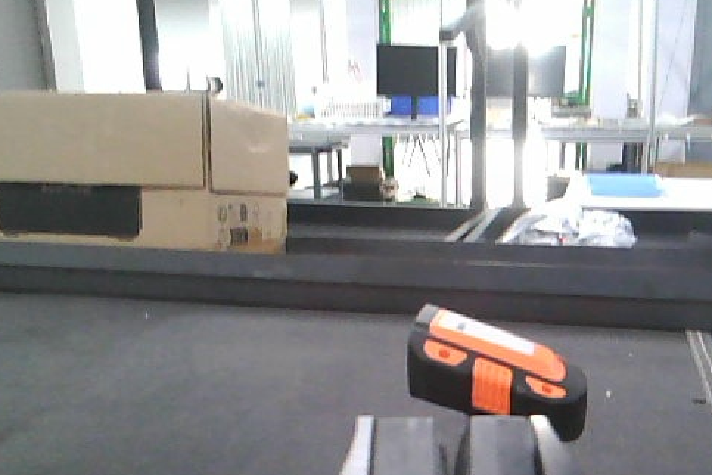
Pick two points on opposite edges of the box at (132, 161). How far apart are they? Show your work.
Actual size ~ 21.4 cm
Opposite edges: (130, 244), (135, 95)
Size in the image = sqrt((135 - 130)**2 + (244 - 95)**2) = 149 px
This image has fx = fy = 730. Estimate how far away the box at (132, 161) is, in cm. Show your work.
Distance = focal length * actual size / size in the image = 730 * 21.4 / 149 = 104.8 cm
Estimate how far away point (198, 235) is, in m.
1.056
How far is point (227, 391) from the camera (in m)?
0.754
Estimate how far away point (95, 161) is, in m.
1.060
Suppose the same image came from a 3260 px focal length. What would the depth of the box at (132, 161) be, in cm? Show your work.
Distance = focal length * actual size / size in the image = 3260 * 21.4 / 149 = 468.2 cm
